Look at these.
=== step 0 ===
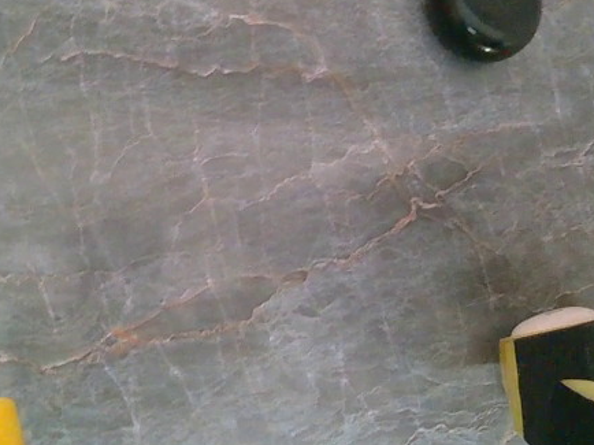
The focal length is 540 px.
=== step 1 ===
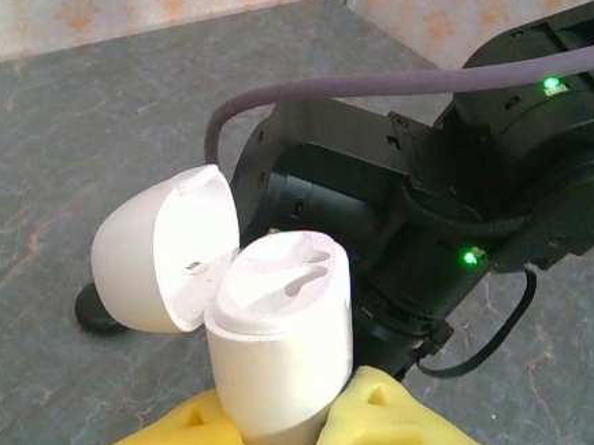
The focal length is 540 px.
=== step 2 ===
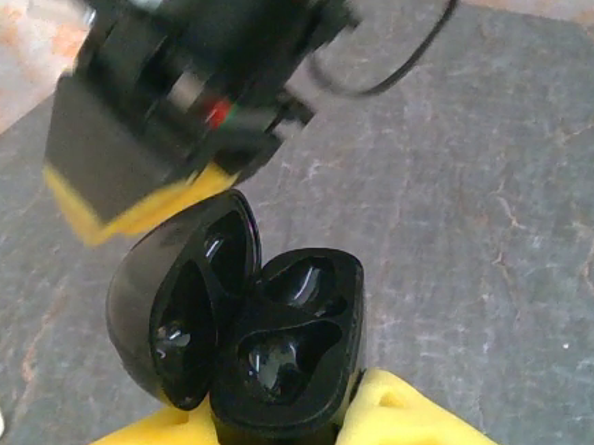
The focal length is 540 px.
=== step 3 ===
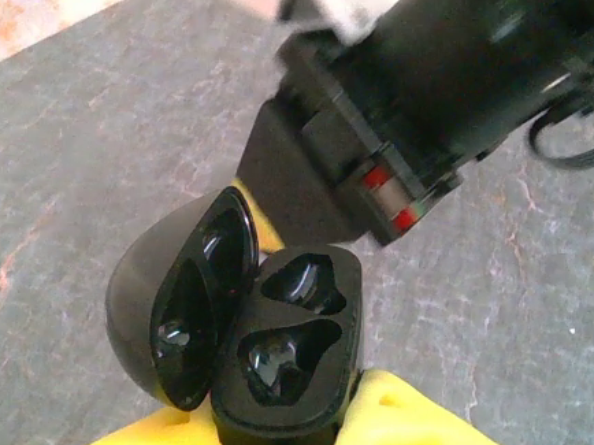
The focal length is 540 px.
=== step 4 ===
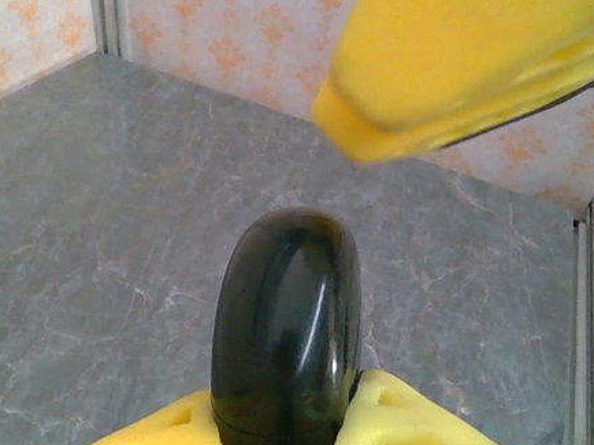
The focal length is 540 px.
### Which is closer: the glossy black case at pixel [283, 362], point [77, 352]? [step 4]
the glossy black case at pixel [283, 362]

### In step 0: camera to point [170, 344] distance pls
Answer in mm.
~189 mm

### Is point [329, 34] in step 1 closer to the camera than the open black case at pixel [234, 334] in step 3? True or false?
false

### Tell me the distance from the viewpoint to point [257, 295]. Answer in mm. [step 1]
~82 mm

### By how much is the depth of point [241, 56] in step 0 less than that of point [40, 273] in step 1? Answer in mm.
233 mm

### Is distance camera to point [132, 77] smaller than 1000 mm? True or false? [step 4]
true

